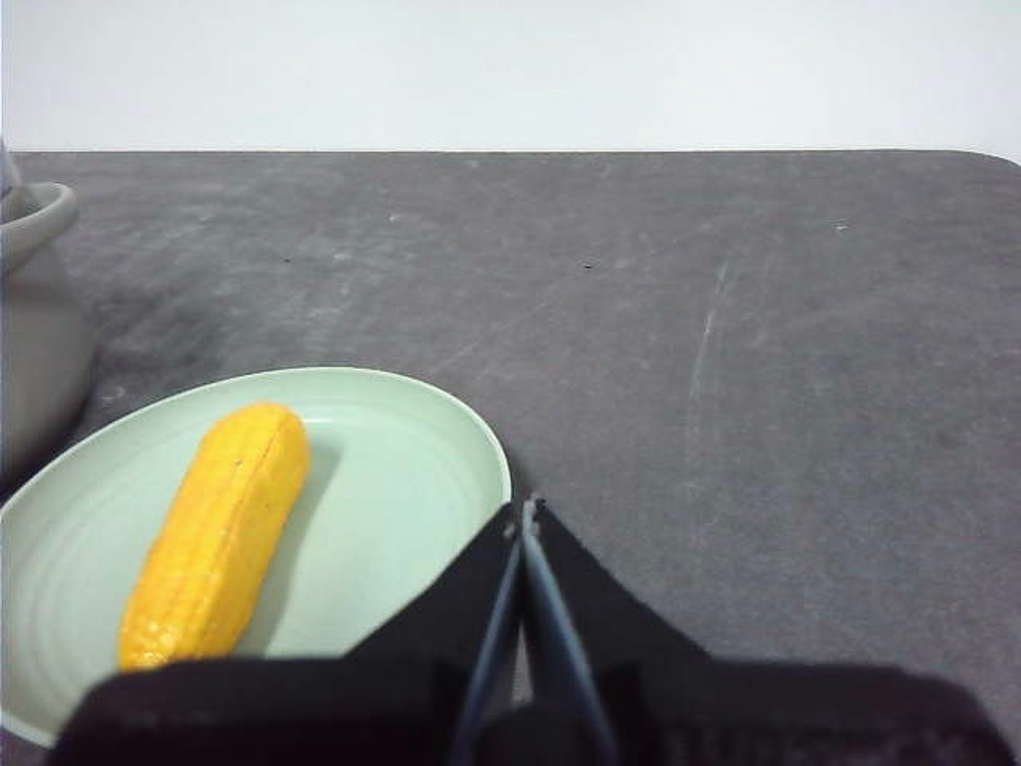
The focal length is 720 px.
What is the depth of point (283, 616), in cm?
26.2
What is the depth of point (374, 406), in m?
0.352
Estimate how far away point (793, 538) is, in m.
0.288
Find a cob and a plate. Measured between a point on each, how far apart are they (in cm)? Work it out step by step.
Cob: at (220, 532), depth ~ 25.0 cm
Plate: at (401, 481), depth ~ 32.0 cm
Gap in the image plane ~ 5.1 cm
Depth gap = 32.0 - 25.0 = 7.0 cm
Distance = sqrt(gap in the image plane**2 + depth gap**2) = sqrt(5.1**2 + 7.0**2) = 8.7 cm
